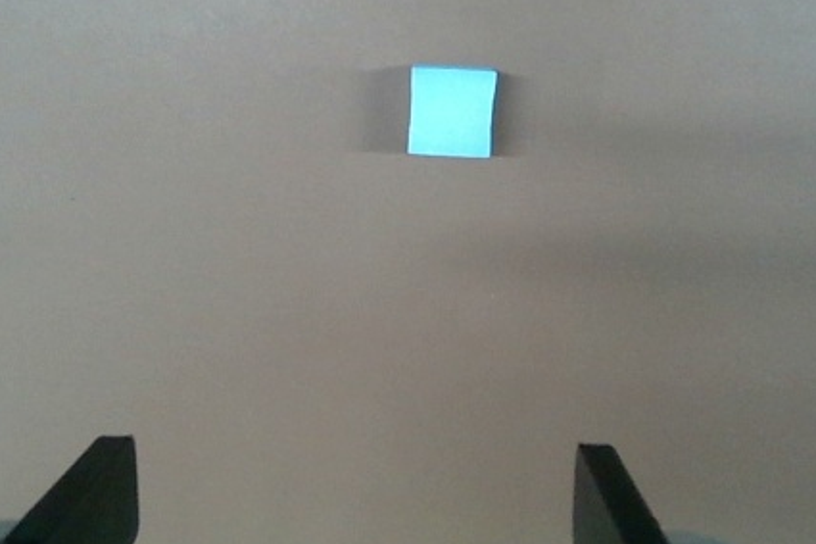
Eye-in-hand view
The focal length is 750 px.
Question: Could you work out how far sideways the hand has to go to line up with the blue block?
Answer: 43 millimeters to the right

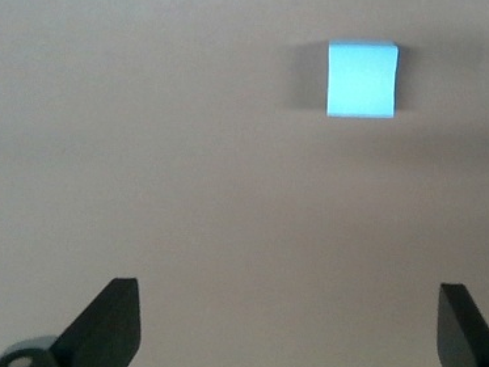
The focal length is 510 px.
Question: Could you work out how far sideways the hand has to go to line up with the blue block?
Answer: 45 millimeters to the right

